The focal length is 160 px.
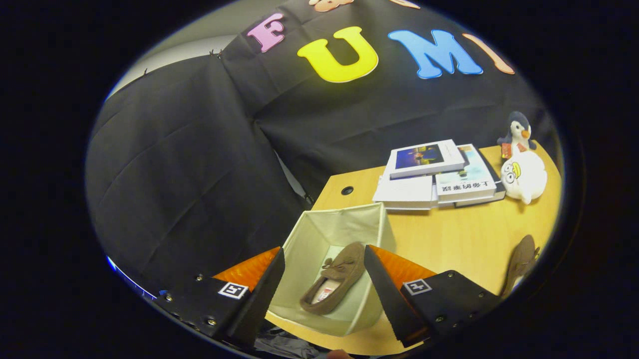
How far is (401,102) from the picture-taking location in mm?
539

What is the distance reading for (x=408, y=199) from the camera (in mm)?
377

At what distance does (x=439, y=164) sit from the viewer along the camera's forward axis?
0.38 m

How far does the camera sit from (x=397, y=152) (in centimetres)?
54.7

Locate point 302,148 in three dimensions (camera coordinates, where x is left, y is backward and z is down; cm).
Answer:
(12.5, -88.8, -24.1)

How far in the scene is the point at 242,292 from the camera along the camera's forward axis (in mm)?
62

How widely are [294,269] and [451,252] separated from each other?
35.9 cm

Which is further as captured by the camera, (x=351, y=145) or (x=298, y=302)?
(x=351, y=145)

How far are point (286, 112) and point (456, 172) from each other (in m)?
0.81

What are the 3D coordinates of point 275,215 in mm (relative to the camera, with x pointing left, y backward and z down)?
(297, -943, 206)

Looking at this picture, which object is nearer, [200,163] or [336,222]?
[336,222]

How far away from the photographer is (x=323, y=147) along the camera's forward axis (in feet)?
2.75

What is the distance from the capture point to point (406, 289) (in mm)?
64

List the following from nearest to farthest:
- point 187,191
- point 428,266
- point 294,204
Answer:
1. point 428,266
2. point 187,191
3. point 294,204

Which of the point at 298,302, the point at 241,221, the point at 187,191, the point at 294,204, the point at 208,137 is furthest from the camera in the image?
the point at 294,204

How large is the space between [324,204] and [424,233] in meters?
0.43

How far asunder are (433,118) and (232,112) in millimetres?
998

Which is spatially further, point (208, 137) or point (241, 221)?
point (241, 221)

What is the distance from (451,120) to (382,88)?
332mm

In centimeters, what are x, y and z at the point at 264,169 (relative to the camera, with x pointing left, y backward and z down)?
(34.9, -90.1, -11.0)

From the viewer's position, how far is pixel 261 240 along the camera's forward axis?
2.771 feet

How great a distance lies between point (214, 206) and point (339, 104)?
799 mm

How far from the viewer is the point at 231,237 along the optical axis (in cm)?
70.5
